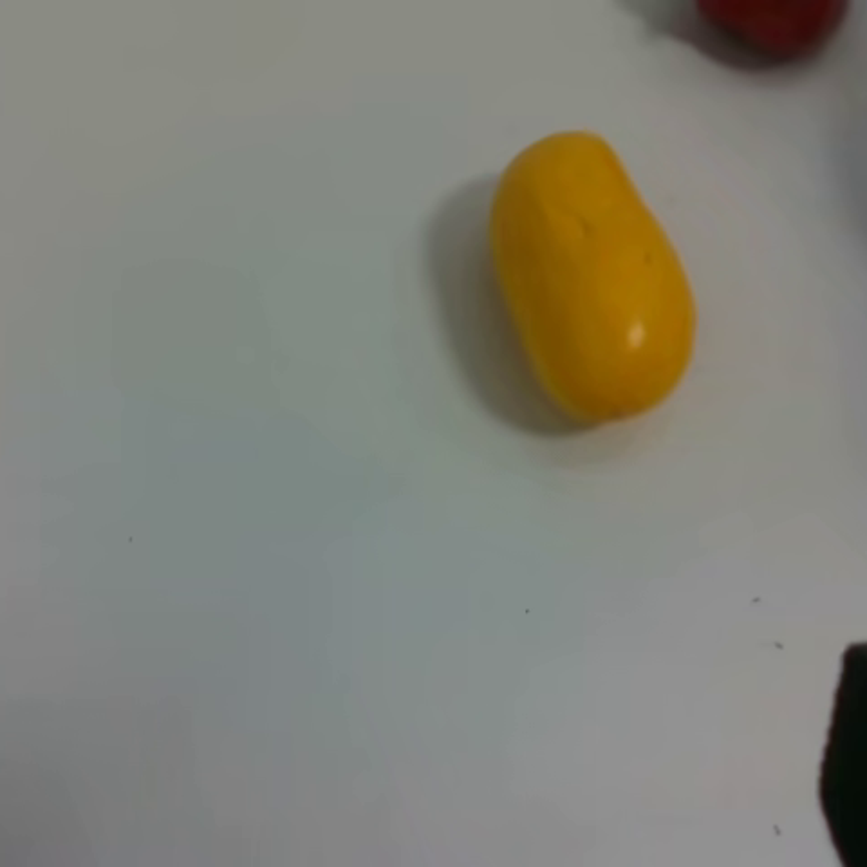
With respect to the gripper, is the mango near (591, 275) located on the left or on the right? right
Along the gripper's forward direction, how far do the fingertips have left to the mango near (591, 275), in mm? 249
